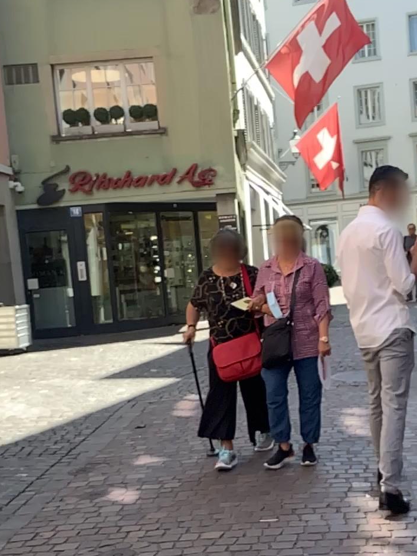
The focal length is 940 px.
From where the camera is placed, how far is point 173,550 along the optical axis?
13.9ft

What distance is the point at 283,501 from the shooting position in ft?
16.1

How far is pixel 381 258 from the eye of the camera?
4.81 meters

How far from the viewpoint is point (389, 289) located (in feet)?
15.7
